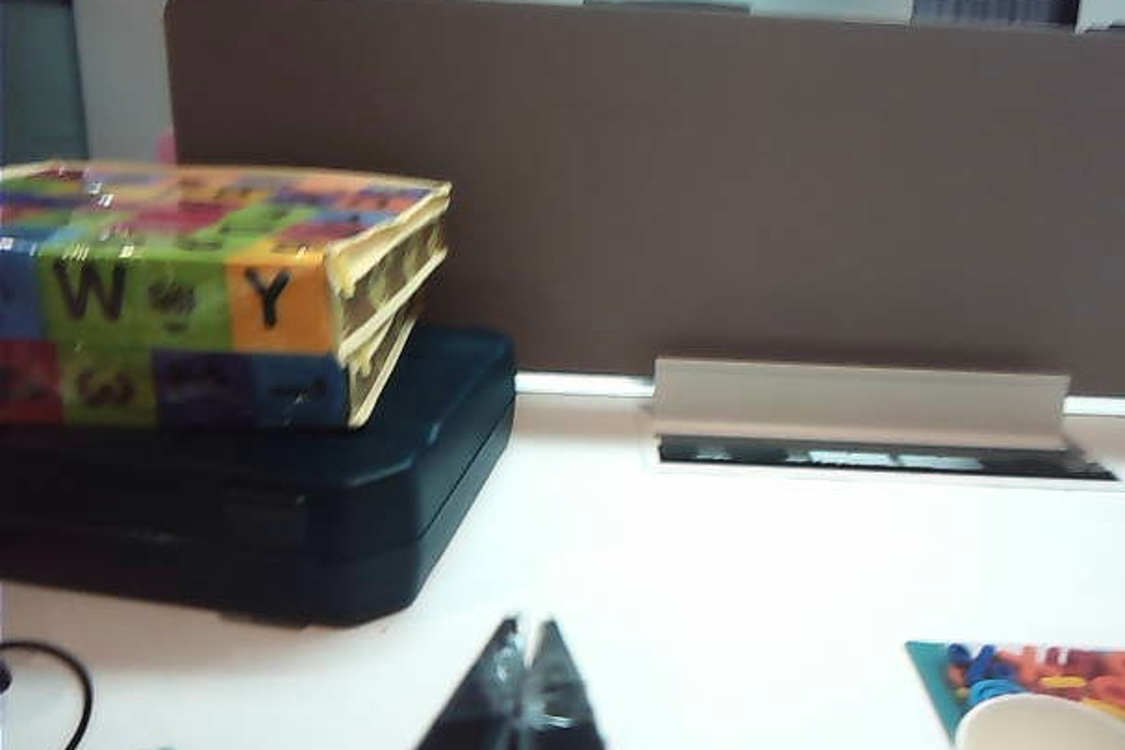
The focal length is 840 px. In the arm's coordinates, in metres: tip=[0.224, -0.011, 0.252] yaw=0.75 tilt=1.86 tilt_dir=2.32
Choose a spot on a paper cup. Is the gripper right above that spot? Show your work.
Paper cup: at (1014, 726)
Going straight down, the gripper lands: below the picture
Offset right in the picture ~ 0.158 m
Offset up in the picture ~ 0.184 m
Picture right, in the arm's axes = (cos(yaw), sin(yaw)) = (cos(0.75), sin(0.75)) = (0.732, 0.682)
Picture up, in the arm's axes = (-sin(yaw), cos(yaw)) = (-0.682, 0.732)
Move = offset right * picture right + offset up * picture up = 0.158 * (0.732, 0.682) + 0.184 * (-0.682, 0.732) = (-0.010, 0.242) m
New position = tip + move = (0.224, -0.011) + (-0.010, 0.242) = (0.214, 0.231) m
Distance to move = sqrt((-0.010)**2 + 0.242**2) = 0.242 m
Lined up (within 0.02 m)? 0.242 >= 0.02, so no
